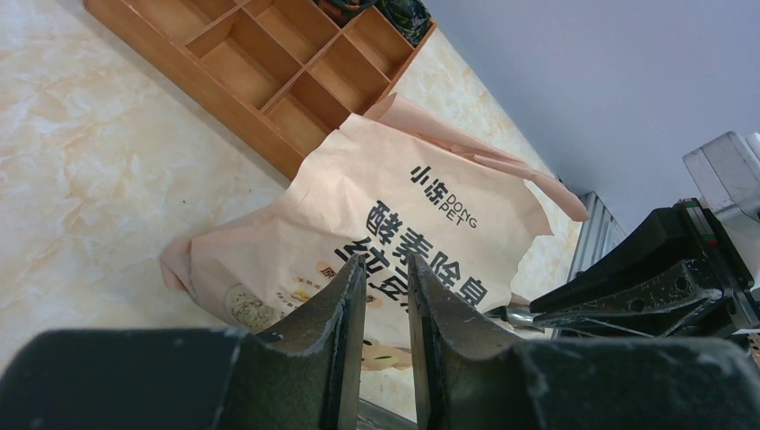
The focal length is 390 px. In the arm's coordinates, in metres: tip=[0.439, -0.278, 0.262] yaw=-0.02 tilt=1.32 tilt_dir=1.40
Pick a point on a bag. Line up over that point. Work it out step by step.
Bag: pixel (392, 196)
Where the gripper would land: (244, 331)
Error right in the image ≈ 0.036 m
Error up in the image ≈ 0.062 m
Image right, in the arm's axes = (cos(yaw), sin(yaw)) = (cos(-0.02), sin(-0.02)) = (1.000, -0.020)
Image up, in the arm's axes = (-sin(yaw), cos(yaw)) = (0.020, 1.000)
Move = error right · image right + error up · image up = 0.036 · (1.000, -0.020) + 0.062 · (0.020, 1.000) = (0.037, 0.061) m
Goal = tip + move = (0.439, -0.278) + (0.037, 0.061) = (0.476, -0.217) m
Length of the move = √(0.037² + 0.061²) = 0.071 m
Already lined up (within 0.02 m)? 0.071 ≥ 0.02, so no
